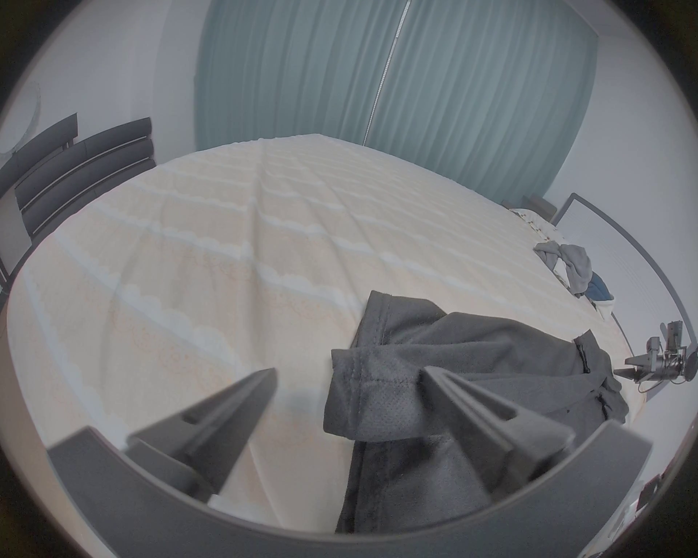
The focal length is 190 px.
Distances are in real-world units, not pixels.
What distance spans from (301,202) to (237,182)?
131mm

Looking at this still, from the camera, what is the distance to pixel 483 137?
1038 mm

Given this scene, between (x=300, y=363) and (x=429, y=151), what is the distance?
165.2cm

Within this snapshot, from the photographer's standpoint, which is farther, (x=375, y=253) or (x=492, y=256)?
(x=492, y=256)

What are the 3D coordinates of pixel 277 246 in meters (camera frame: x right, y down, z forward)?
(-0.067, -0.031, 0.171)

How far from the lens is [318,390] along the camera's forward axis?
0.316 ft

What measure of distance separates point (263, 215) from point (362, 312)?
158 mm

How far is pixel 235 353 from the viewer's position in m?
0.096

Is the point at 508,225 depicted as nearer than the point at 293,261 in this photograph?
No

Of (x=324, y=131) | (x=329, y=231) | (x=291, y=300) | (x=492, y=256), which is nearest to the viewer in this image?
(x=291, y=300)

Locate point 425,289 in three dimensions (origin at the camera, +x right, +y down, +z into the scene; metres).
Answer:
(0.079, 0.010, 0.183)

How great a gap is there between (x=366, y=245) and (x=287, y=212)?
0.105 meters

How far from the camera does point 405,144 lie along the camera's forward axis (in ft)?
3.985

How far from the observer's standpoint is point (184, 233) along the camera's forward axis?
0.151 meters

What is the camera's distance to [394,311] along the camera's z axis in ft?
0.456

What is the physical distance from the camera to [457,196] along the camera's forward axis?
2.021ft

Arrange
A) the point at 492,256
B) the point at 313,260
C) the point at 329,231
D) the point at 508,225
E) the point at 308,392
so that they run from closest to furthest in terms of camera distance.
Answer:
the point at 308,392 → the point at 313,260 → the point at 329,231 → the point at 492,256 → the point at 508,225

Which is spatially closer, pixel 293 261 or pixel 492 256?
pixel 293 261

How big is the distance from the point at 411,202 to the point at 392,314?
317mm

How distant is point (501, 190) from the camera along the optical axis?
1272mm

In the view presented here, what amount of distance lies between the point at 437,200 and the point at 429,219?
0.186 metres

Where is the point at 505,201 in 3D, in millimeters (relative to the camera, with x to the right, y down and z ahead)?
(1419, -697, 1307)

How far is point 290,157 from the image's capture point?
0.423m
